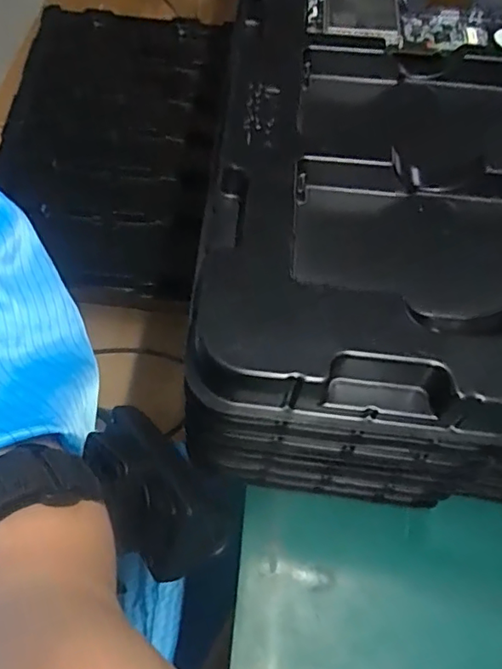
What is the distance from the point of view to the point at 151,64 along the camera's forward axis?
2.848 feet

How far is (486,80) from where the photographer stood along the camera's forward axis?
30.5cm

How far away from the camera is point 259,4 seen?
0.315 meters

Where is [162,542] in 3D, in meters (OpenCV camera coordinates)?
(-0.032, 0.075, 0.195)

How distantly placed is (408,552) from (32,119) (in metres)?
0.730

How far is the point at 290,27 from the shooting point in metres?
0.302

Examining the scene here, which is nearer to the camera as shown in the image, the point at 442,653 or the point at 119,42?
the point at 442,653

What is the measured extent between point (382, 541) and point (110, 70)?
0.818 meters

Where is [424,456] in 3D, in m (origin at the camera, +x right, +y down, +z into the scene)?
(0.070, 0.050, 0.231)

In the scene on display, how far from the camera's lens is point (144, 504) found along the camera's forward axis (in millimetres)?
193

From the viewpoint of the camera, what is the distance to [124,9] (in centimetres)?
92.4

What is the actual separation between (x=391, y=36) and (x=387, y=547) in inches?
10.57

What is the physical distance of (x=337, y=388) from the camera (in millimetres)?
209

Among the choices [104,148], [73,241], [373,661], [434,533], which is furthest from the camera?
[104,148]

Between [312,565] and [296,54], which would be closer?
[312,565]

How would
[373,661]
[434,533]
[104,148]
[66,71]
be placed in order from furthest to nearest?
[66,71] > [104,148] > [434,533] > [373,661]

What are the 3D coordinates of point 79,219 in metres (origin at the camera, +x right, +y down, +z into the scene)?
(-0.219, -0.146, 0.692)

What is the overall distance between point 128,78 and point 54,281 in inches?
27.68

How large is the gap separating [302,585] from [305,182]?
0.185 m

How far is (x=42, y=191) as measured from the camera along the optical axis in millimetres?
694

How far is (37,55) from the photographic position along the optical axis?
85.4 centimetres

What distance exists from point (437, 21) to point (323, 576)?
30.4 cm

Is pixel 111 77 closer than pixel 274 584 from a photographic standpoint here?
No
